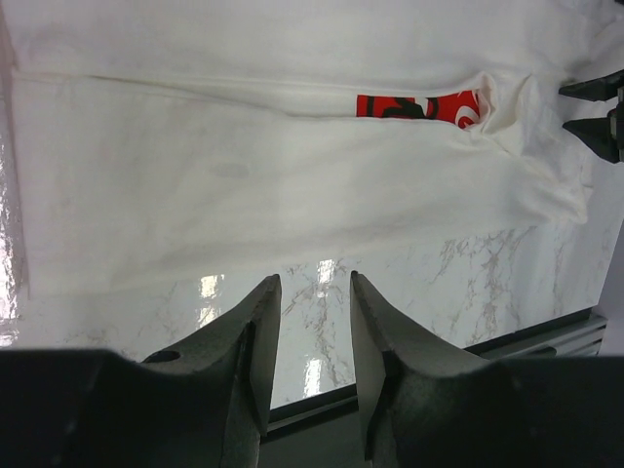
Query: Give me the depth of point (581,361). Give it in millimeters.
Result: 33
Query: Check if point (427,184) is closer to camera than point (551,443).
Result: No
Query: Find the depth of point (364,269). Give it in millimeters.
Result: 358
